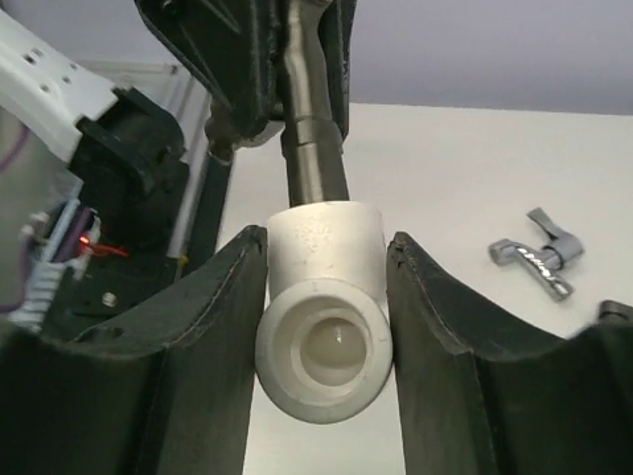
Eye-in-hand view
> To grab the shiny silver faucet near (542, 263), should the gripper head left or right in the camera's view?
right
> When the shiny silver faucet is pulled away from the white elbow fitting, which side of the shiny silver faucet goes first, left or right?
right
